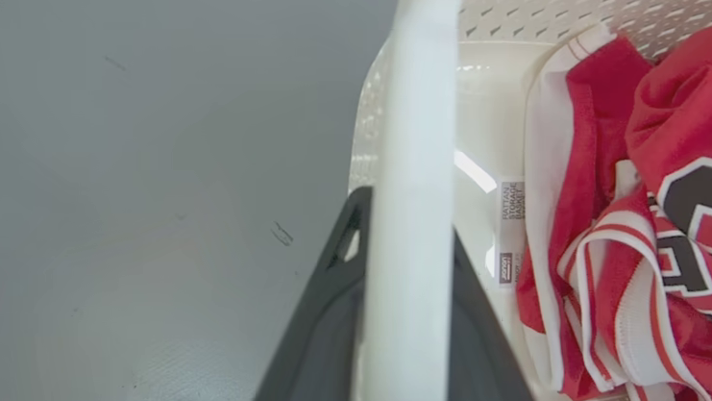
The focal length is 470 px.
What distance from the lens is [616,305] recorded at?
164 mm

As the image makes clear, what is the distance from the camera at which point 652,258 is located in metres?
0.150

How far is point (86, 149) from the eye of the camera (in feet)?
0.944

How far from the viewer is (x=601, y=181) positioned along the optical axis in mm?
176

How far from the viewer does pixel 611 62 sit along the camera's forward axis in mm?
170

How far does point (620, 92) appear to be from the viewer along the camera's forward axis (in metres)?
0.171

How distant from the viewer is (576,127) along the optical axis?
178 mm

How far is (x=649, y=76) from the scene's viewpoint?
5.92 inches

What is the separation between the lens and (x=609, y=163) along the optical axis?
0.568ft
